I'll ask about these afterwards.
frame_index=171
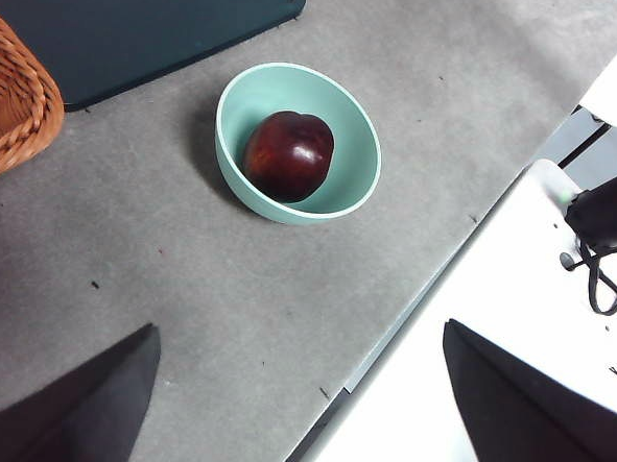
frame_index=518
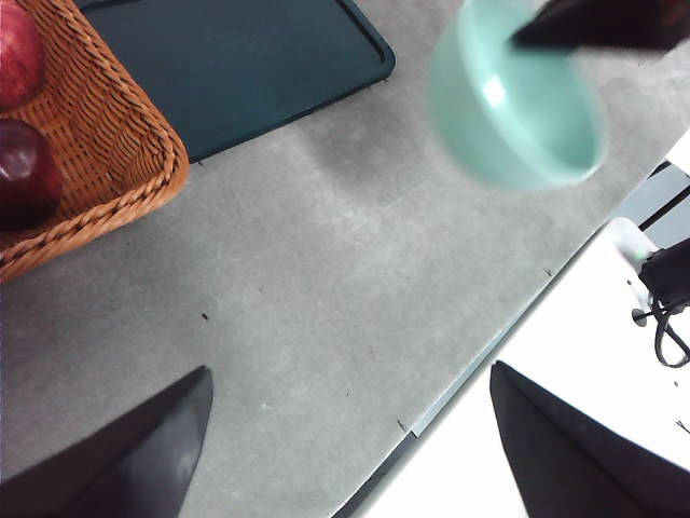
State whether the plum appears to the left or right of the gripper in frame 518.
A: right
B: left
B
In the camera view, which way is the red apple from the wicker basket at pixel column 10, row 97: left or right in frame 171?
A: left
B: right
B
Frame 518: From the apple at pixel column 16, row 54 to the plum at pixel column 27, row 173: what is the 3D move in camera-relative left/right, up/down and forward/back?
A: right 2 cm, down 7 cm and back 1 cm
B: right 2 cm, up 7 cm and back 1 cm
A
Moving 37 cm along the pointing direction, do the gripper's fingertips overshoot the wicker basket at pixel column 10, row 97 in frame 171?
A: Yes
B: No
A
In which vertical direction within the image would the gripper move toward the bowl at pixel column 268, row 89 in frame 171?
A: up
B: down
A
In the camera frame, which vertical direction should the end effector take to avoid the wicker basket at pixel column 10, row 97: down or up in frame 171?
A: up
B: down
B
